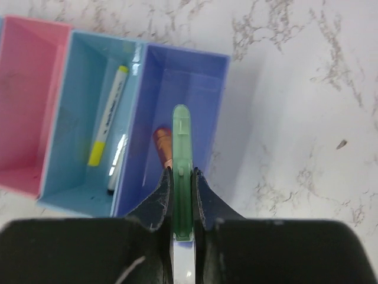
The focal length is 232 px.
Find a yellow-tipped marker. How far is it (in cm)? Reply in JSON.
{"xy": [108, 112], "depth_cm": 28.1}
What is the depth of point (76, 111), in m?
0.242
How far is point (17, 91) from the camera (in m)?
0.251
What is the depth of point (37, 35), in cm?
25.1
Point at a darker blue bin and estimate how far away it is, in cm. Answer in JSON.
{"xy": [195, 77], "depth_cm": 26.5}
